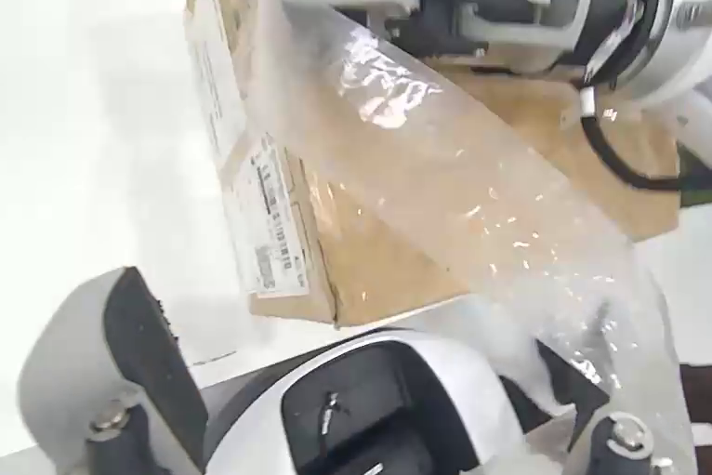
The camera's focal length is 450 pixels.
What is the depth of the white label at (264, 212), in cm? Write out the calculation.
True size ≈ 8.8 cm
Endpoints: (254, 145), (277, 296)
Size in pixels = √((277 - 254)² + (296 - 145)²) = 153 px
Depth = focal length · true size / size in pixels = 450 · 8.8 / 153 = 25.9 cm
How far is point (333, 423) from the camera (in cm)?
78.2
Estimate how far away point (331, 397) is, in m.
0.782
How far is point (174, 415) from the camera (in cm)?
9.6
